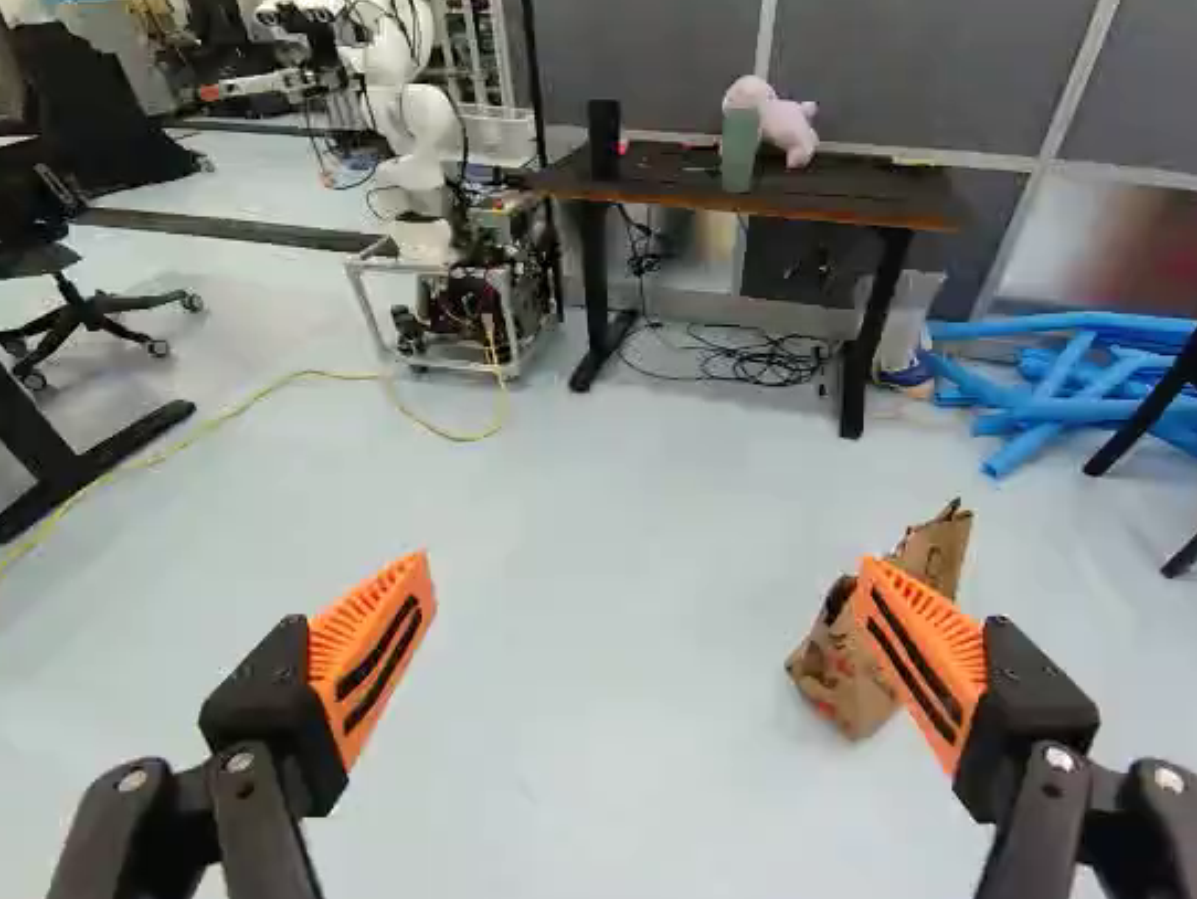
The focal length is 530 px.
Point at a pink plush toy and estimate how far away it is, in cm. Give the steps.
Position in the image: (785, 118)
Opposite edges: (740, 79), (815, 147)
Span in pixels = √((815 − 740)² + (147 − 79)²) = 101 px
True span ≈ 27.7 cm
Depth = focal length × true span / span in pixels = 530 × 27.7 / 101 = 145.4 cm
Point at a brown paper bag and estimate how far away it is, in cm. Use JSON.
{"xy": [833, 668], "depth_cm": 88.2}
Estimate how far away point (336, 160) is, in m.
4.114
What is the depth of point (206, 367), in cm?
191.2
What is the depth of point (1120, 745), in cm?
92.5
